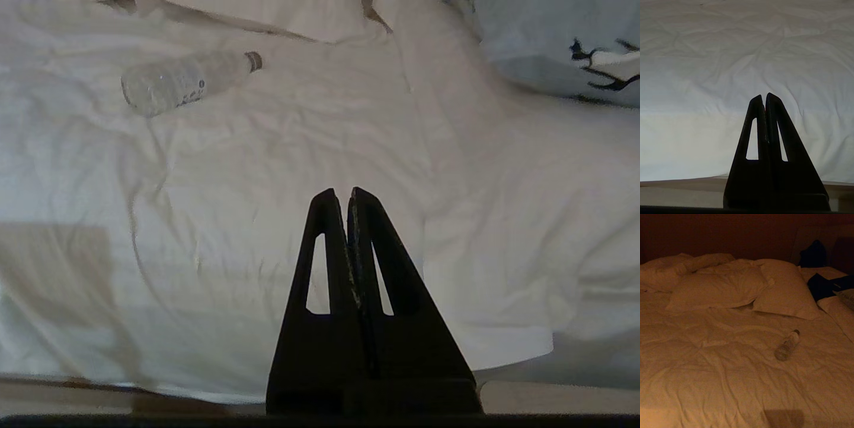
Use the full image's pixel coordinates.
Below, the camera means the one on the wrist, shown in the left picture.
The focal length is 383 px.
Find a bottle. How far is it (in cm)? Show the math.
Position in the image: (187, 80)
Edge pixels: (187, 55), (197, 100)
Apparent span = sqrt((197 - 187)^2 + (100 - 55)^2) = 46 px
Physical span: about 6.6 cm
Depth = focal length * physical span / apparent span = 383 * 6.6 / 46 = 55.0 cm
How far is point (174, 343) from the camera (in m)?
0.40
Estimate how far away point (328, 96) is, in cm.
56.5
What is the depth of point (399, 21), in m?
0.77
